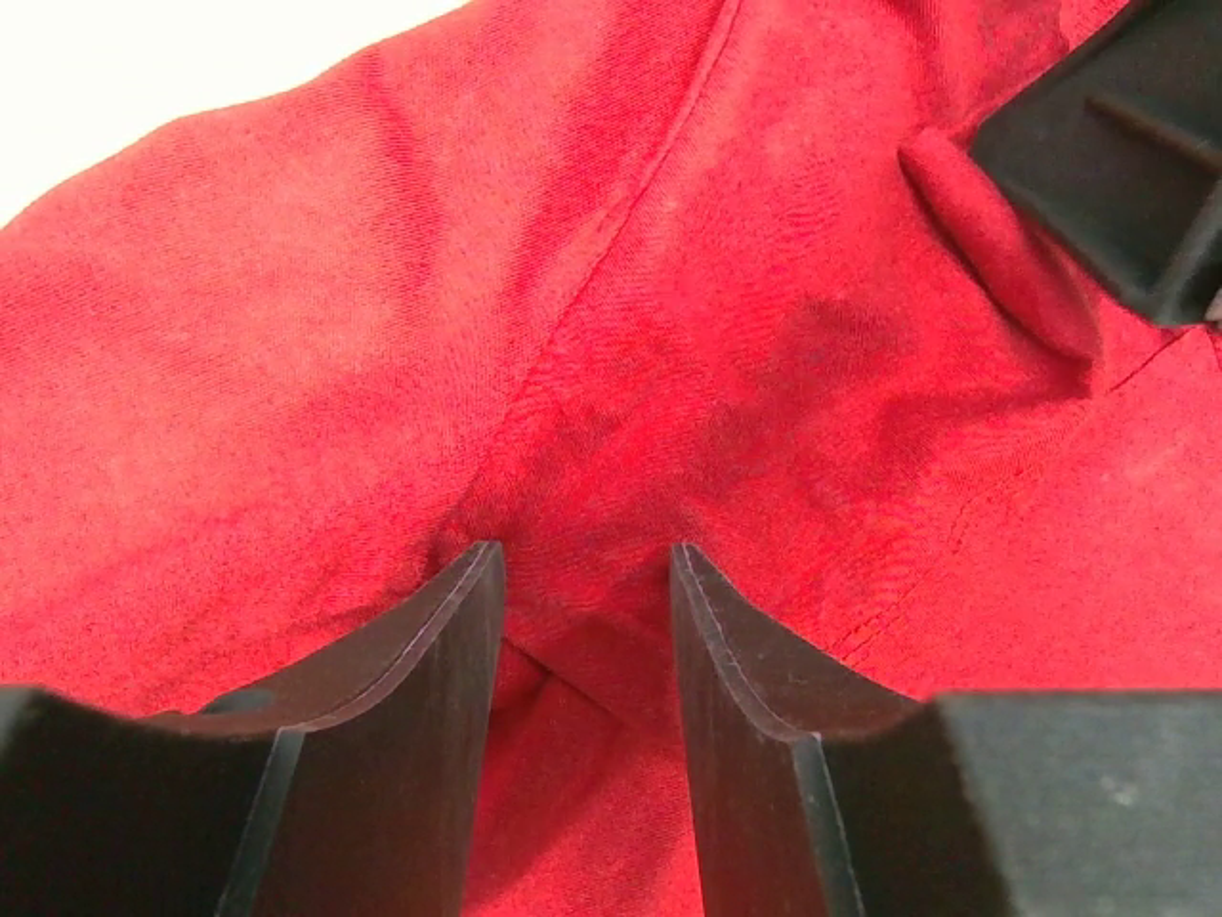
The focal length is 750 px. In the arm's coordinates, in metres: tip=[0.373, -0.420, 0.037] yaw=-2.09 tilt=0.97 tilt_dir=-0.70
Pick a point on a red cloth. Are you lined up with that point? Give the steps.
Red cloth: at (575, 287)
Where the gripper would land, going straight down: (579, 560)
Offset right in the image ≈ -0.002 m
Offset up in the image ≈ 0.054 m
Image right, in the arm's axes = (cos(yaw), sin(yaw)) = (cos(-2.09), sin(-2.09)) = (-0.496, -0.868)
Image up, in the arm's axes = (-sin(yaw), cos(yaw)) = (0.868, -0.496)
Move = offset right × image right + offset up × image up = -0.002 × (-0.496, -0.868) + 0.054 × (0.868, -0.496) = (0.048, -0.025) m
New position = tip + move = (0.373, -0.420) + (0.048, -0.025) = (0.421, -0.445) m
Distance to move = √(0.048² + (-0.025)²) = 0.054 m
Lined up (within 0.02 m)? 0.054 ≥ 0.02, so no
